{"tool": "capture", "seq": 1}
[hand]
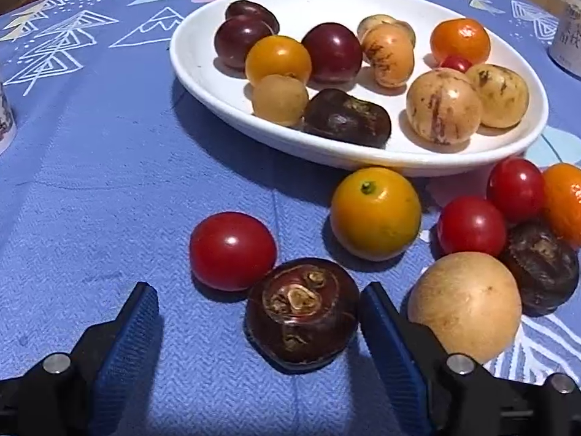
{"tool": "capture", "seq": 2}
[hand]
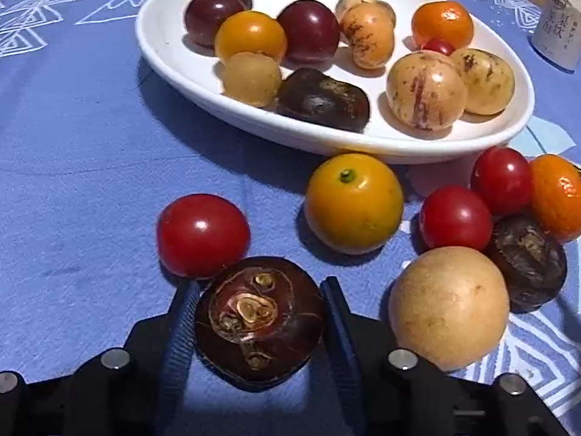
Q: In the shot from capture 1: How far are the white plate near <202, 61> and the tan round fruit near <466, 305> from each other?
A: Straight-line distance, the white plate near <202, 61> to the tan round fruit near <466, 305>: 212 millimetres.
